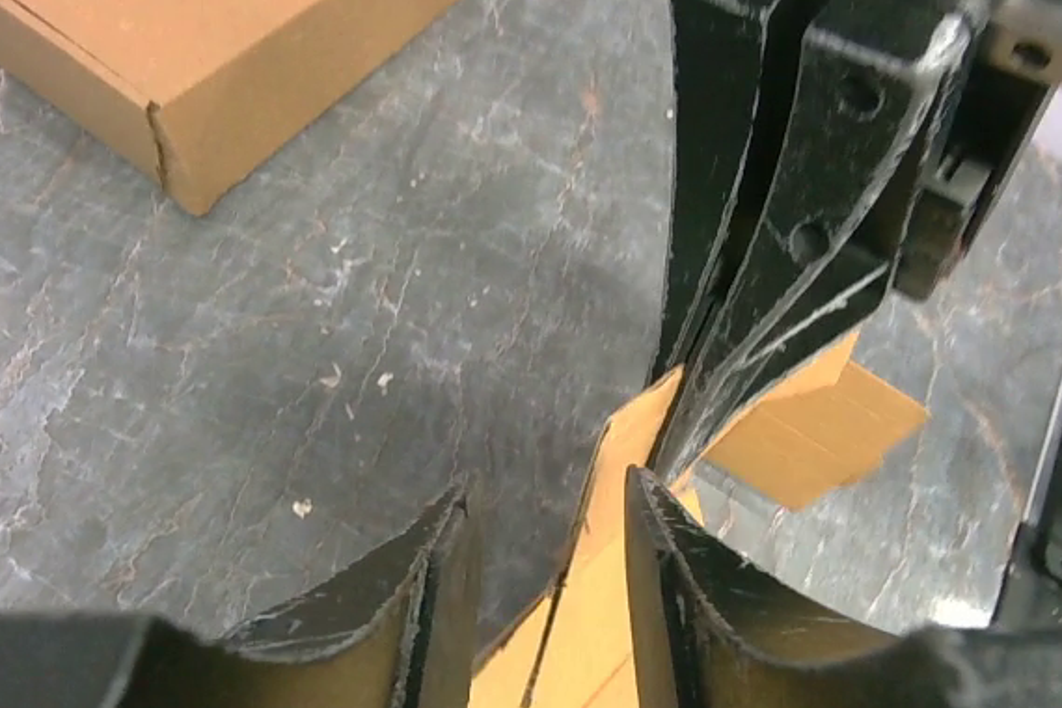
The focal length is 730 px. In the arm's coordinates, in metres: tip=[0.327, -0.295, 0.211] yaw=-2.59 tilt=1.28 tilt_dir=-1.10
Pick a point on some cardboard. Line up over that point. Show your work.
Cardboard: pixel (192, 56)
Going straight down, the gripper lands at: (443, 609)
Error right in the image ≈ -0.129 m
Error up in the image ≈ 0.220 m
Image right, in the arm's axes = (cos(yaw), sin(yaw)) = (cos(-2.59), sin(-2.59)) = (-0.852, -0.524)
Image up, in the arm's axes = (-sin(yaw), cos(yaw)) = (0.524, -0.852)
Move = error right · image right + error up · image up = -0.129 · (-0.852, -0.524) + 0.220 · (0.524, -0.852) = (0.225, -0.120) m
New position = tip + move = (0.327, -0.295) + (0.225, -0.120) = (0.552, -0.415) m
Distance to move = √(0.225² + (-0.120)²) = 0.255 m
Lined up before moving (within 0.02 m)? 0.255 ≥ 0.02, so no
